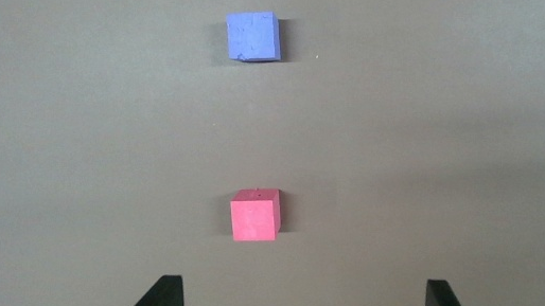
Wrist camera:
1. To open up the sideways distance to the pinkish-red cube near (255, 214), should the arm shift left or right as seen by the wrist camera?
Right.
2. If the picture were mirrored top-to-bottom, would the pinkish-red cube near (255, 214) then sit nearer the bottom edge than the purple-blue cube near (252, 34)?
No.
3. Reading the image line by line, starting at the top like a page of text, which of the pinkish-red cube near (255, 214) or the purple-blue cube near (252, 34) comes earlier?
The purple-blue cube.
